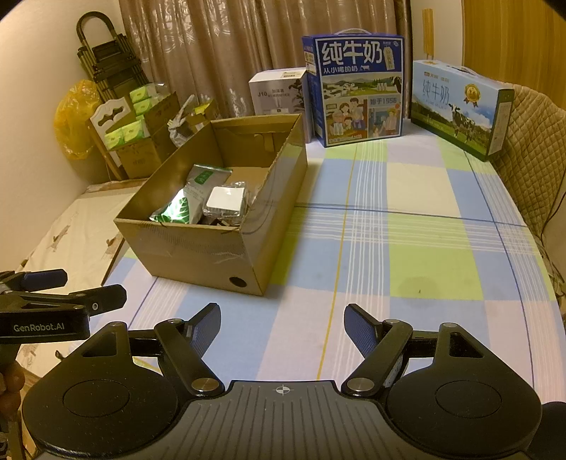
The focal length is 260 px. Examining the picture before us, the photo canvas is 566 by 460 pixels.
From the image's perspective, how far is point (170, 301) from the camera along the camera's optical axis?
1.215 feet

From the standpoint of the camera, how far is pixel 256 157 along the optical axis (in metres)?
0.570

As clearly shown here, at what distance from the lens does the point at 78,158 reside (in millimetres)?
1164

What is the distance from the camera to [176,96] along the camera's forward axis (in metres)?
1.264

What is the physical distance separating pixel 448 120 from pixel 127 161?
1398 millimetres

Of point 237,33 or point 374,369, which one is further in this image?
point 237,33

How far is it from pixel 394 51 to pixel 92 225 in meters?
1.387

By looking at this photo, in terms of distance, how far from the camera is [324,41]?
16.52 inches

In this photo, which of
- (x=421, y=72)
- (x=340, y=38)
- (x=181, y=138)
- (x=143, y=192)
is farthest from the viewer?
(x=181, y=138)

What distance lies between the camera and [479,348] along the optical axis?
0.063 m

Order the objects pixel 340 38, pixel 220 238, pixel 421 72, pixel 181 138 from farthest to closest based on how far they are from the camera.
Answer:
pixel 181 138 → pixel 421 72 → pixel 340 38 → pixel 220 238

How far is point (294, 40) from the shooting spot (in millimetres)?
1217

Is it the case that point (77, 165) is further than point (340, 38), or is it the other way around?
point (77, 165)

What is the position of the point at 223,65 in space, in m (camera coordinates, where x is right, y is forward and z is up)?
(-0.379, 1.390, 1.146)

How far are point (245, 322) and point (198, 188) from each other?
234 mm

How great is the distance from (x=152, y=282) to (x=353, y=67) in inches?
22.97

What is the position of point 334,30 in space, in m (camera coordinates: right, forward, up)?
(0.291, 1.121, 1.217)

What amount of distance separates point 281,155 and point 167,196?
0.215 metres

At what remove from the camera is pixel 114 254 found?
87.4cm

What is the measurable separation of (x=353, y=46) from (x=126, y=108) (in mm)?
1443

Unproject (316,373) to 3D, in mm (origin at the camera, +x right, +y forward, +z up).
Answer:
(38, 274, -146)

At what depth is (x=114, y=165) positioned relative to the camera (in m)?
1.237
